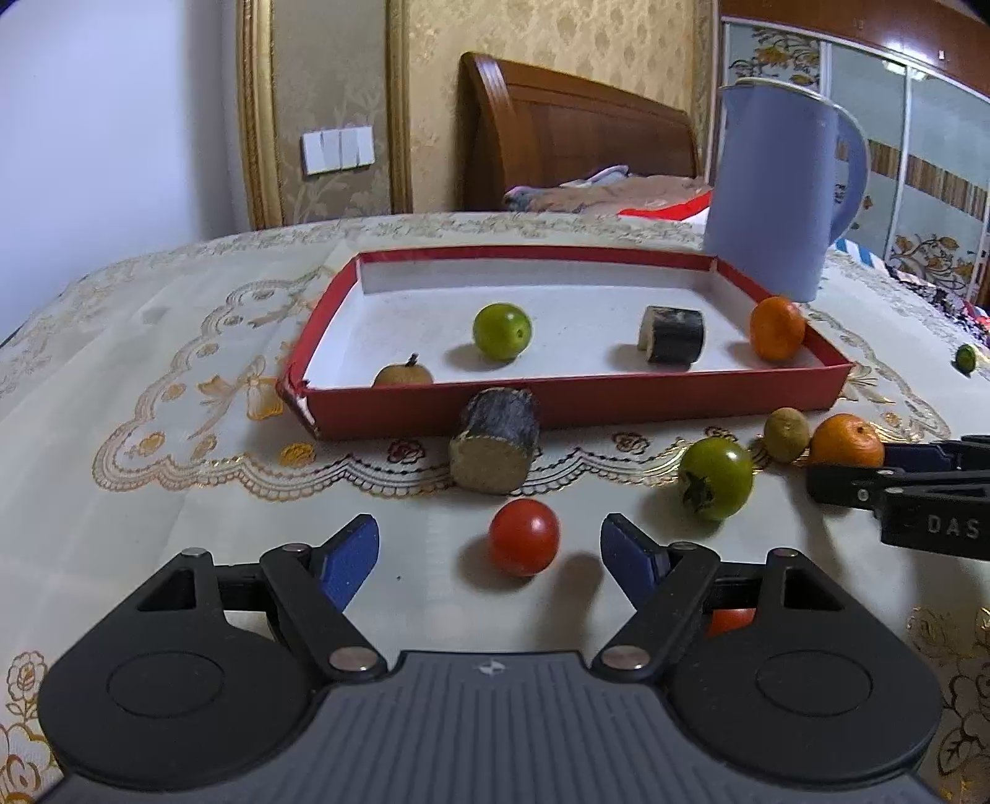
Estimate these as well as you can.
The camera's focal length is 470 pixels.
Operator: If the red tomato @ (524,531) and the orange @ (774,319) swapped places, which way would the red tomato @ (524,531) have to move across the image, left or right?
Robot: Right
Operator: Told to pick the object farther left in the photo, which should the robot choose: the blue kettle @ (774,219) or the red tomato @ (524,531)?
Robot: The red tomato
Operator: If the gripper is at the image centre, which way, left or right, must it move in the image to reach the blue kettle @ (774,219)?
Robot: Right
